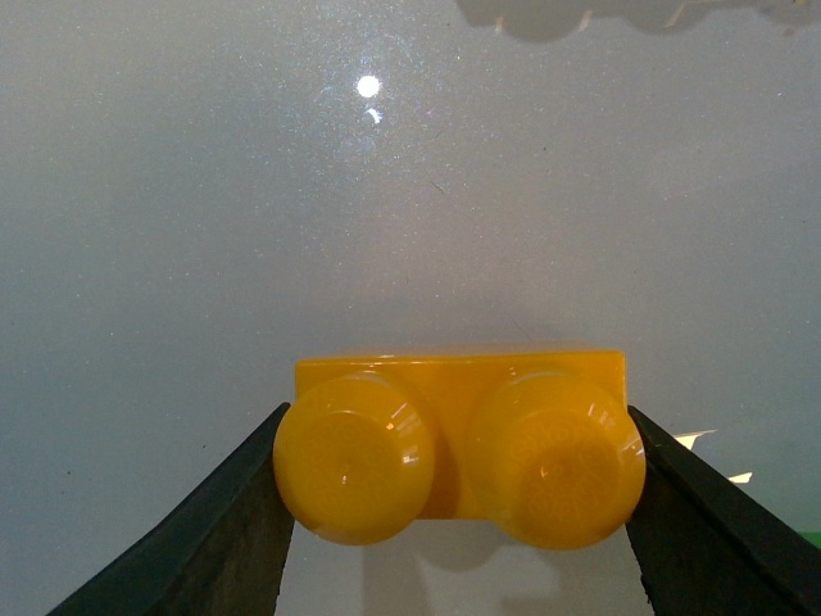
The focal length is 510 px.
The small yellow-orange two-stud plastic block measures 30 millimeters across.
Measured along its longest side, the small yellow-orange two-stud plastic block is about 57 millimeters.
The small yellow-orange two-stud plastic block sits 75 millimeters from the camera.
